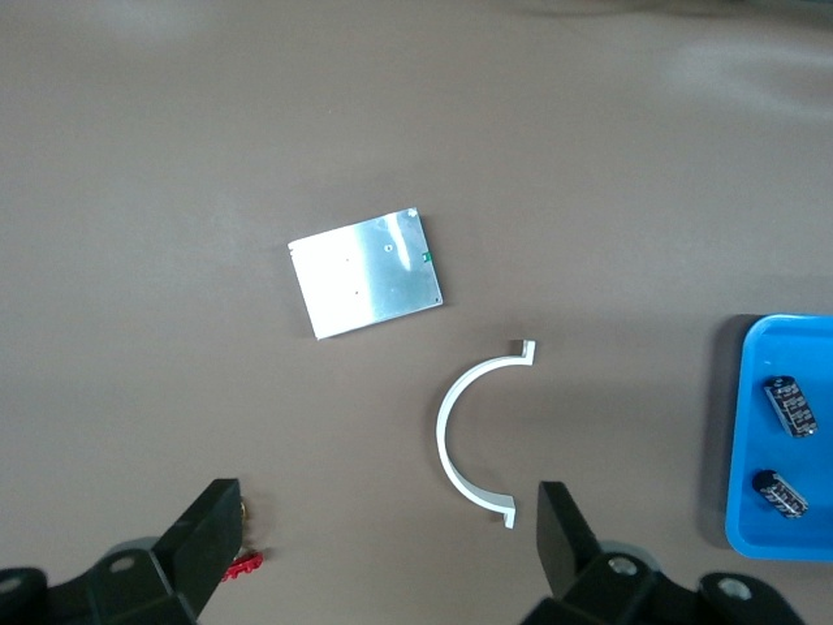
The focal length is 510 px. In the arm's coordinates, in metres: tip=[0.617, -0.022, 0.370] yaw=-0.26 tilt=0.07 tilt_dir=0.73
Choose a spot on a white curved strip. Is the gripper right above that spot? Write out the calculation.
White curved strip: at (496, 501)
Spot straight below the gripper: (398, 366)
Gap right in the image ≈ 0.101 m
Gap up in the image ≈ -0.145 m
Image right, in the arm's axes = (cos(yaw), sin(yaw)) = (cos(-0.26), sin(-0.26)) = (0.966, -0.257)
Image up, in the arm's axes = (-sin(yaw), cos(yaw)) = (0.257, 0.966)
Move = gap right * image right + gap up * image up = 0.101 * (0.966, -0.257) + (-0.145) * (0.257, 0.966) = (0.060, -0.166) m
Target = tip + move = (0.617, -0.022) + (0.060, -0.166) = (0.677, -0.188) m
Distance to move = sqrt(0.060^2 + (-0.166)^2) = 0.177 m
Lined up (within 0.02 m)? 0.177 >= 0.02, so no
